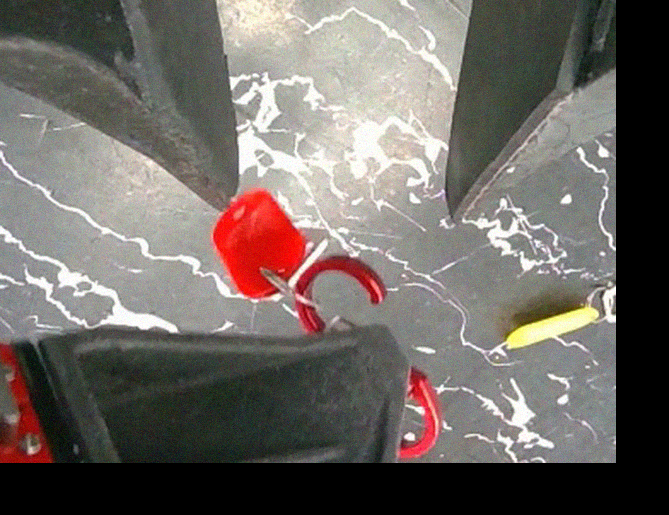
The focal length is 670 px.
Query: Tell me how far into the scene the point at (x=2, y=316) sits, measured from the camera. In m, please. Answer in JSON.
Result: {"answer_m": 0.304}
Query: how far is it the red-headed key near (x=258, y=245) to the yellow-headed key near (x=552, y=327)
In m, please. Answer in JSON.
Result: {"answer_m": 0.221}
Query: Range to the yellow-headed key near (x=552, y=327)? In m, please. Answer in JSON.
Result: {"answer_m": 0.333}
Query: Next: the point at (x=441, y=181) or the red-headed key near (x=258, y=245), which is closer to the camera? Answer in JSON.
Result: {"answer": "red-headed key near (x=258, y=245)"}
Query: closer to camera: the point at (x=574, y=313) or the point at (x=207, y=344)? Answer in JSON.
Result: {"answer": "point at (x=207, y=344)"}
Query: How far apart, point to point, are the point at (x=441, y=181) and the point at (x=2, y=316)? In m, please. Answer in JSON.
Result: {"answer_m": 0.207}
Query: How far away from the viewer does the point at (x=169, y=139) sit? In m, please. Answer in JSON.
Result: {"answer_m": 0.102}
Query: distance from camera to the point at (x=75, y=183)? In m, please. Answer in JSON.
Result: {"answer_m": 0.283}
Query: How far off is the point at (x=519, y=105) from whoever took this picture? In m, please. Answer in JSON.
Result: {"answer_m": 0.096}
